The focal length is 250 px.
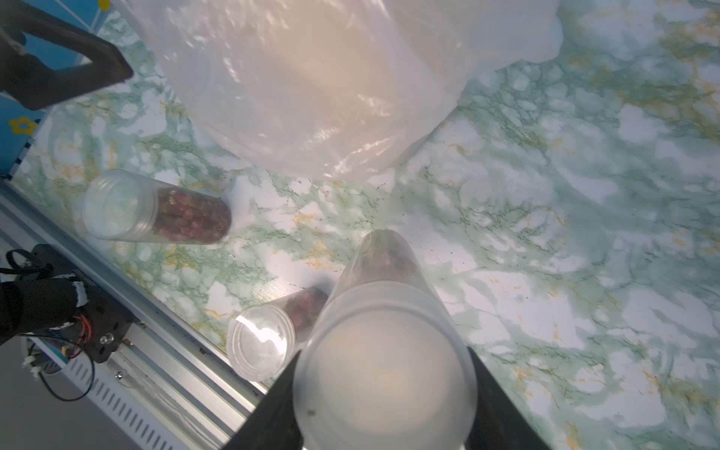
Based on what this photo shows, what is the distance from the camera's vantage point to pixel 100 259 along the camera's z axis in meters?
0.356

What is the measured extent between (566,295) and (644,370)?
10.4cm

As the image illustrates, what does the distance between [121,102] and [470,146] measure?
0.522 metres

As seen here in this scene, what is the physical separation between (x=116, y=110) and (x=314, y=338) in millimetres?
526

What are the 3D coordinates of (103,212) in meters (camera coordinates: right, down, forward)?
(-0.253, -0.007, 0.234)

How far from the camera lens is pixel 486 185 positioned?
0.312 meters

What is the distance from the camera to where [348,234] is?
0.323 metres

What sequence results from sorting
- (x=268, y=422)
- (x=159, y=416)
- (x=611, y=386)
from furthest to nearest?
(x=159, y=416)
(x=611, y=386)
(x=268, y=422)

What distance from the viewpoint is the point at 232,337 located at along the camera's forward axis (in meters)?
0.207

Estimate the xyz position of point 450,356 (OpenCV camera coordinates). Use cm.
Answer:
(2.1, 3.5, 6.9)

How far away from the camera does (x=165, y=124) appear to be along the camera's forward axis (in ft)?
1.220

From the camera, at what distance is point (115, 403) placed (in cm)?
32.8

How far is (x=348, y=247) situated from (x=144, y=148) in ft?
1.114

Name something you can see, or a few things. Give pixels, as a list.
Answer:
- tall jar (384, 269)

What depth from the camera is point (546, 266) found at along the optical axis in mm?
295

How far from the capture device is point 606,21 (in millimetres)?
323

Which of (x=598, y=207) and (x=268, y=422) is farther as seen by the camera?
(x=598, y=207)

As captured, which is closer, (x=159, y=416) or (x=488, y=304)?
(x=488, y=304)
